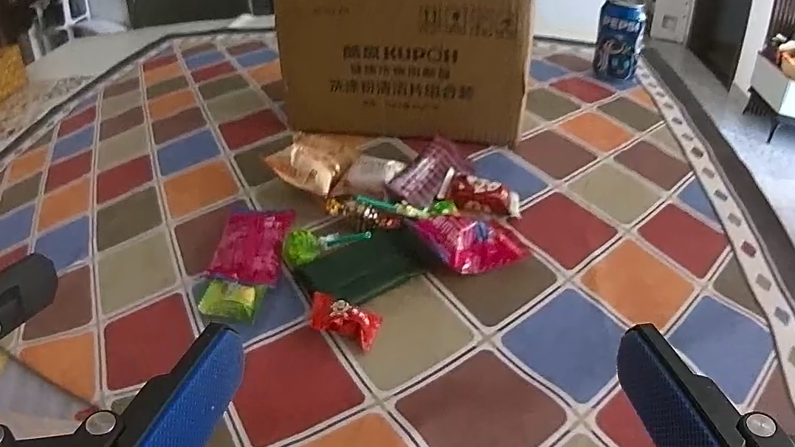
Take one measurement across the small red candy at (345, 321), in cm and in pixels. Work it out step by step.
Actual size ≈ 4.2 cm
Edge pixels: (310, 306), (376, 335)
Size in pixels = sqrt((376 - 310)^2 + (335 - 306)^2) = 72 px
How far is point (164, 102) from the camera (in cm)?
52.9
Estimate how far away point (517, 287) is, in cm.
29.0
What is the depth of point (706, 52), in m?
2.951
